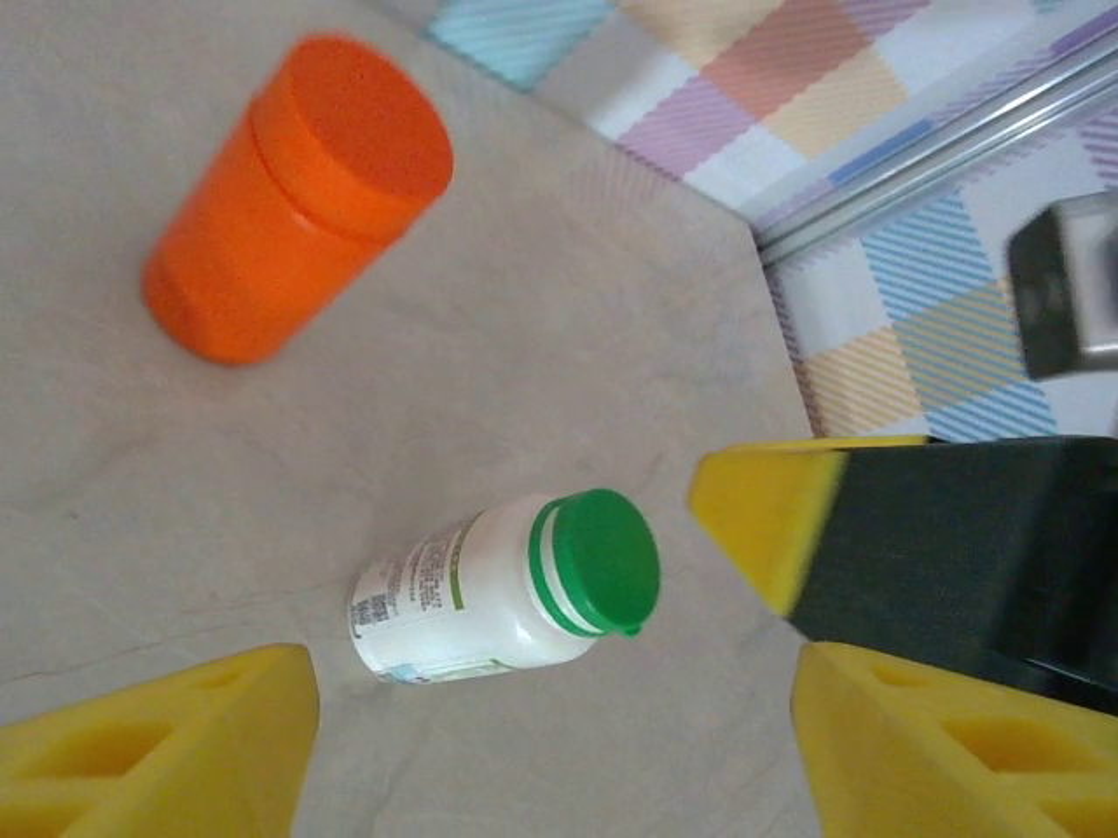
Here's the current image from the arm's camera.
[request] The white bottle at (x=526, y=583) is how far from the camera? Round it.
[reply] 0.19 meters
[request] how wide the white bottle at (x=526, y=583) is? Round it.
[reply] 0.05 meters
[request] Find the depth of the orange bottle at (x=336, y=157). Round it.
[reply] 0.16 meters
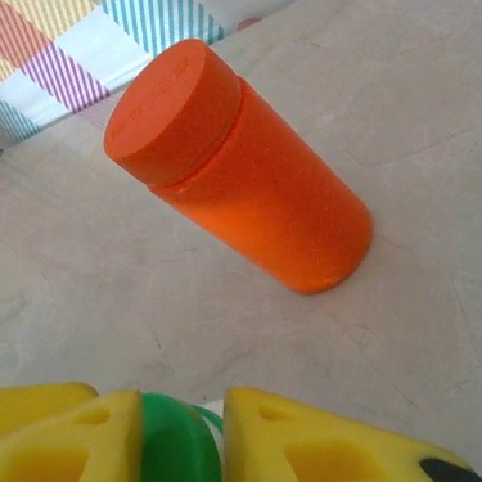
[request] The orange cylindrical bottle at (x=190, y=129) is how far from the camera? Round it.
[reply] 0.16 meters
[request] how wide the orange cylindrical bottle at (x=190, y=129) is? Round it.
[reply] 0.05 meters
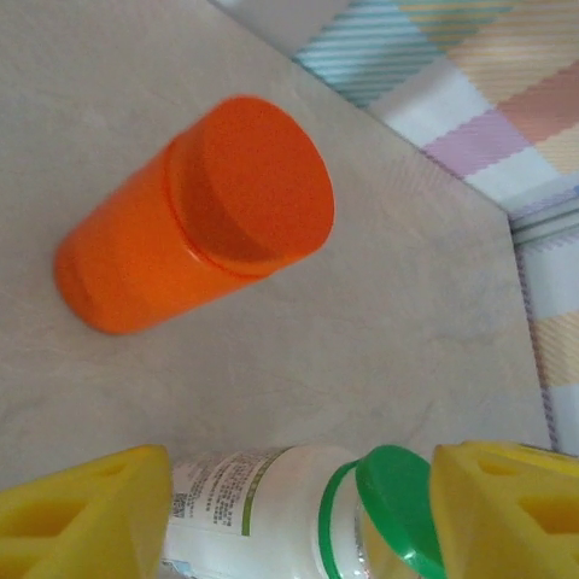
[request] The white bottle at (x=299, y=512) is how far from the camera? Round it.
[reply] 0.14 meters
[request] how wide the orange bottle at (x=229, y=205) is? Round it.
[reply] 0.05 meters
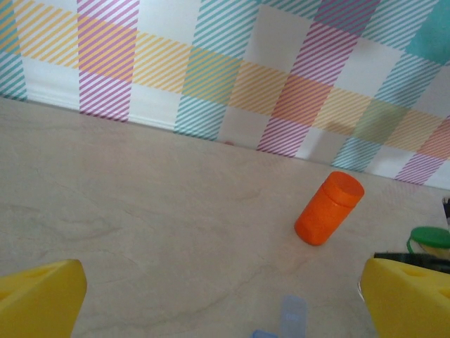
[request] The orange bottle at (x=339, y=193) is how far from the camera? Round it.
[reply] 0.36 meters
